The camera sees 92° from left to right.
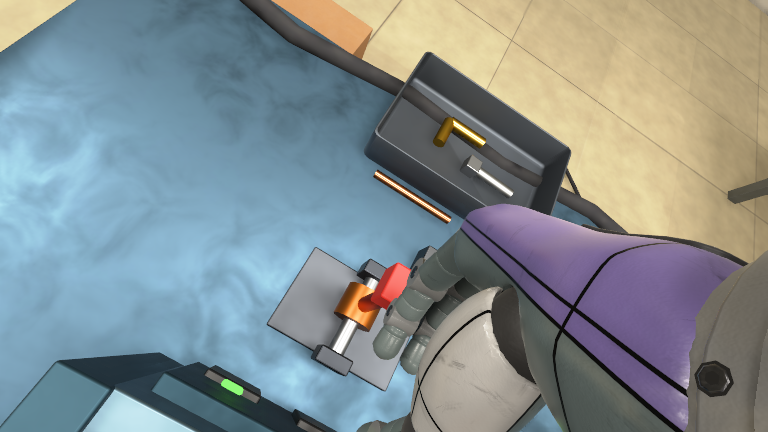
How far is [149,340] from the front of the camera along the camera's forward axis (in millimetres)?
367

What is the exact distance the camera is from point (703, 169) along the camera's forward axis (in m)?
2.203

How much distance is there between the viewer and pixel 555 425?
0.470 meters

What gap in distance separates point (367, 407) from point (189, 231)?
276 mm

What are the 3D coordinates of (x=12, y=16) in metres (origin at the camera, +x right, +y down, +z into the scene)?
(-1.271, -0.683, 1.272)

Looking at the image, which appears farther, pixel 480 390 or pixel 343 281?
pixel 343 281

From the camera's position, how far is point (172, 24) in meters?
0.482

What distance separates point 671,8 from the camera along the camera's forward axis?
2690 millimetres

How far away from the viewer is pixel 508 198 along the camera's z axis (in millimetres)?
557

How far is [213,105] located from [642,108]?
2.518 metres

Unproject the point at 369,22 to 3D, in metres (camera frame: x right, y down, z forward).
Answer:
(-0.069, -0.916, 1.760)

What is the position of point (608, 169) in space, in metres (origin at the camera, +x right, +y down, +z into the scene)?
(1.177, -0.244, 1.949)

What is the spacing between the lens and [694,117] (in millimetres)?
2344

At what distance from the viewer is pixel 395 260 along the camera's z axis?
0.474 meters

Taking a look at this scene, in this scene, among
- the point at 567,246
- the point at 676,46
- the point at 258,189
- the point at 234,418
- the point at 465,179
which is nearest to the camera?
the point at 567,246

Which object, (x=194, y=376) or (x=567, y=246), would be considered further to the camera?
(x=194, y=376)

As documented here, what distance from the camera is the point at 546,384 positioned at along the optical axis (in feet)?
0.226

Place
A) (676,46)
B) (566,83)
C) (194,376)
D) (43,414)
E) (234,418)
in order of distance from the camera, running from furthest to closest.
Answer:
(676,46) > (566,83) > (194,376) > (234,418) > (43,414)

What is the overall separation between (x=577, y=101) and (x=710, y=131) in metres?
1.050

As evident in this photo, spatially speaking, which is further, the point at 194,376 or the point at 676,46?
the point at 676,46

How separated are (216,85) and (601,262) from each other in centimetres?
51.0

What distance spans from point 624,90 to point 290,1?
6.526 ft

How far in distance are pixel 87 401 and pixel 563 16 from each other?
2738mm
